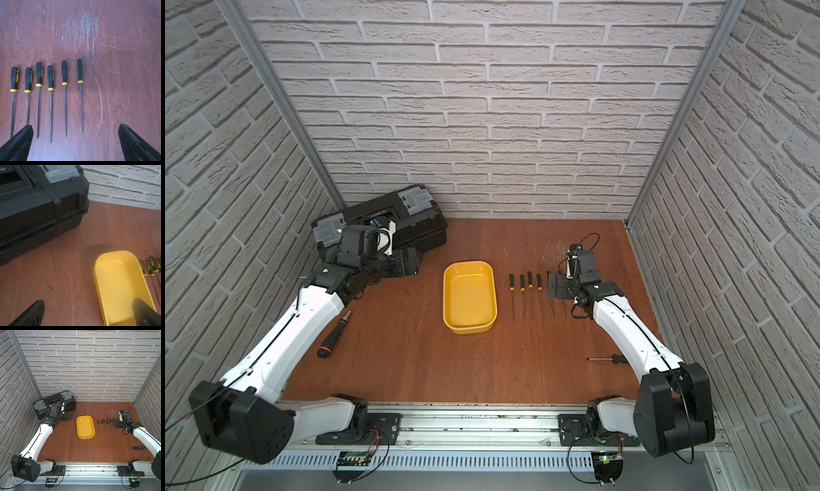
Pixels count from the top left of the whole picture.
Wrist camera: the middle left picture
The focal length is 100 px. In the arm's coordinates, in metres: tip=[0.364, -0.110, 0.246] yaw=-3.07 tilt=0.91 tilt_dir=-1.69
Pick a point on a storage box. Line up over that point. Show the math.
Storage box: at (117, 279)
Spot straight below the gripper: (71, 296)
Gap right in the image ≈ 0.167 m
Gap up in the image ≈ 0.054 m
Image right, in the arm's axes = (cos(yaw), sin(yaw)) = (cos(-3.07), sin(-3.07)) = (-0.997, -0.072)
Image up, in the arm's axes = (-sin(yaw), cos(yaw)) = (0.072, -0.997)
Move = gap right × image right + gap up × image up = 0.167 × (-0.997, -0.072) + 0.054 × (0.072, -0.997) = (-0.163, -0.066) m
New position = tip + move = (0.364, -0.110) + (-0.163, -0.066) = (0.201, -0.176) m
Length of the move = √((-0.163)² + (-0.066)²) = 0.176 m
Lined up already (within 0.02 m)? 0.176 ≥ 0.02, so no
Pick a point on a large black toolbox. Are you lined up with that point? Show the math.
Large black toolbox: at (14, 204)
Spot straight below the gripper: (71, 296)
Gap right in the image ≈ -0.134 m
Gap up in the image ≈ 0.154 m
Image right, in the arm's axes = (cos(yaw), sin(yaw)) = (cos(-3.07), sin(-3.07)) = (-0.997, -0.072)
Image up, in the arm's axes = (-sin(yaw), cos(yaw)) = (0.072, -0.997)
Move = gap right × image right + gap up × image up = -0.134 × (-0.997, -0.072) + 0.154 × (0.072, -0.997) = (0.145, -0.144) m
New position = tip + move = (0.364, -0.110) + (0.145, -0.144) = (0.509, -0.254) m
Length of the move = √(0.145² + (-0.144)²) = 0.204 m
Lined up (within 0.02 m)? 0.204 ≥ 0.02, so no
